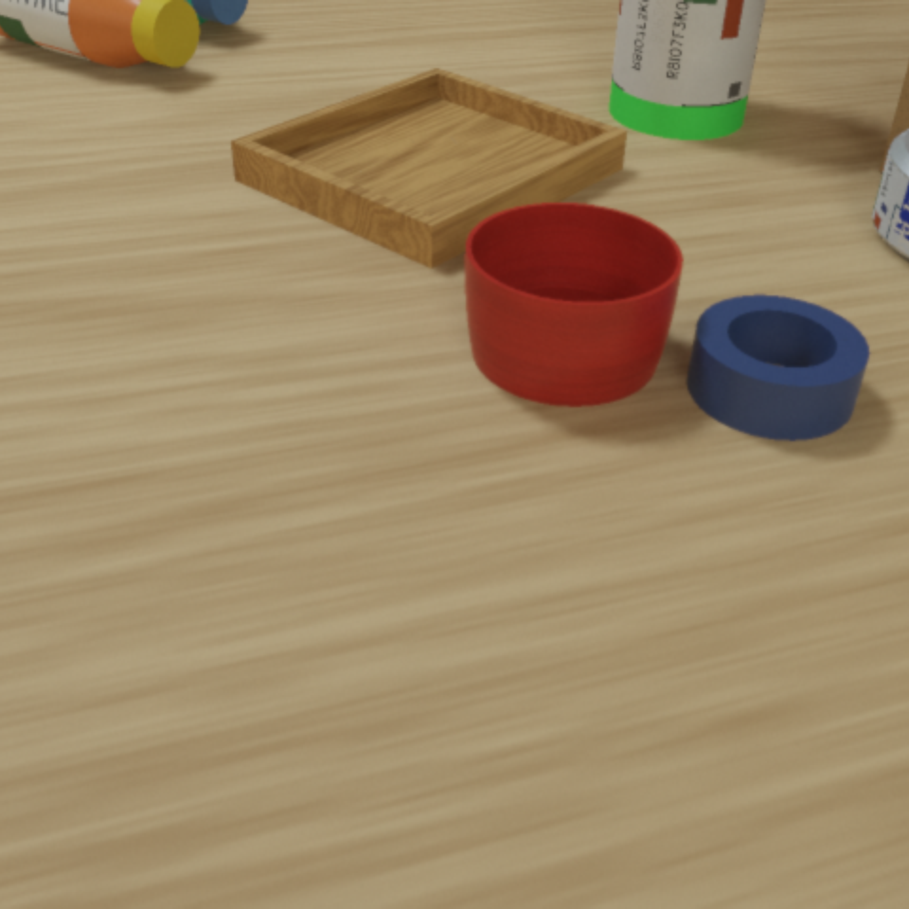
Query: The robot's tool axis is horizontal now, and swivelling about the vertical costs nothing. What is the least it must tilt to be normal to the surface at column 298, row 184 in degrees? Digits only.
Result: 0
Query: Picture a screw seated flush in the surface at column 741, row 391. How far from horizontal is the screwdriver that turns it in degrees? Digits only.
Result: 0
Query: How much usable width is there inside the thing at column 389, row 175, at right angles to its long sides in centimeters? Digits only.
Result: 9.4
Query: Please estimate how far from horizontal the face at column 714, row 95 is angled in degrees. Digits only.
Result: 90
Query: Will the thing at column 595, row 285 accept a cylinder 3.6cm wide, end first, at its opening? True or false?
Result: true
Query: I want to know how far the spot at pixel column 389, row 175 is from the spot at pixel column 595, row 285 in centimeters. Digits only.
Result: 11.7
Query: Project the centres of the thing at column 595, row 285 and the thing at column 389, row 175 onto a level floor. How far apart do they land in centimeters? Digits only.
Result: 13.9
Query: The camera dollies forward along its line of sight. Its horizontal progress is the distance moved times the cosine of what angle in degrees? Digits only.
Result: 38
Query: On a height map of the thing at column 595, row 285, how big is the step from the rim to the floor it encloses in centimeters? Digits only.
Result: 2.9
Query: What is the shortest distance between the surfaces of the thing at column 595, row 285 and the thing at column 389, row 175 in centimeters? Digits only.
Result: 3.6
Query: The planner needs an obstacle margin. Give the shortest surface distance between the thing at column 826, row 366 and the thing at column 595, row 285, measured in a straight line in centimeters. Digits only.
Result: 0.7
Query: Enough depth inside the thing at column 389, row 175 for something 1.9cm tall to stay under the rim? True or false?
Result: false
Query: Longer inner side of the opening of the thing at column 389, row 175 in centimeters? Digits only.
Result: 10.9
